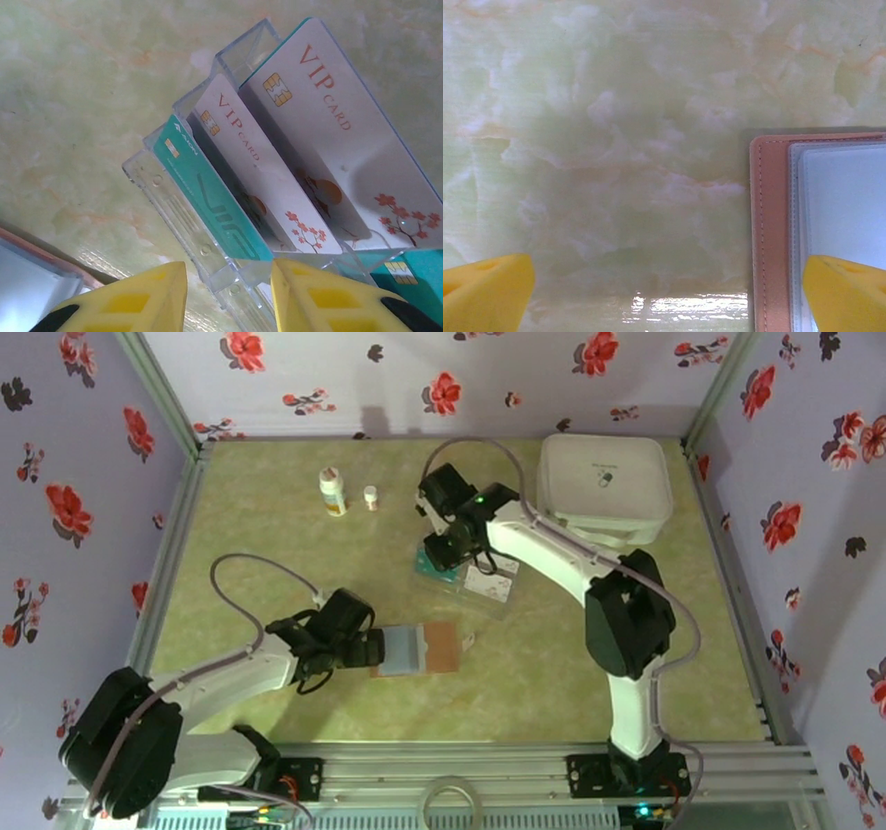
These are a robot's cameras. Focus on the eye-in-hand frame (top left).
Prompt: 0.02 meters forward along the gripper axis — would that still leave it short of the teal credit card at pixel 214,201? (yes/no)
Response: Yes

